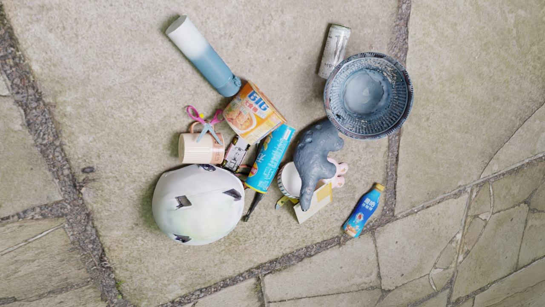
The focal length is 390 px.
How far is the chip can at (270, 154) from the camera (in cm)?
113.2
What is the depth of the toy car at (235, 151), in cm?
111.9
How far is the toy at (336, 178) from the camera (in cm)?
129.5
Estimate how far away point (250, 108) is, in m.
0.973
